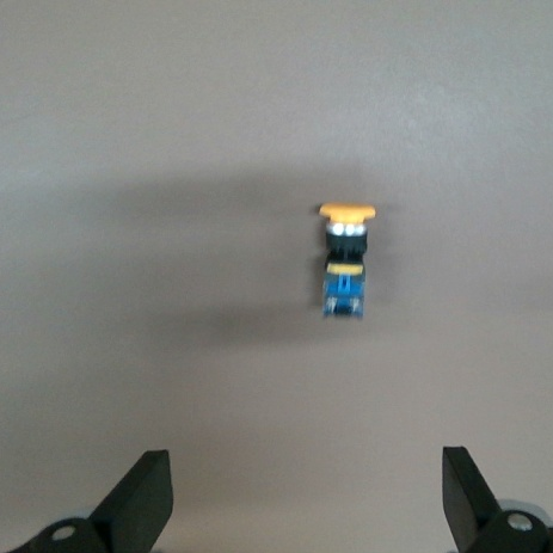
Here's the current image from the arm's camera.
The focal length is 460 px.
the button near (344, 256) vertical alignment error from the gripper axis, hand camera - up: 64 mm
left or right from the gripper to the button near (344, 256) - right
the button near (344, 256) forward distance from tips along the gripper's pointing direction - 163 mm
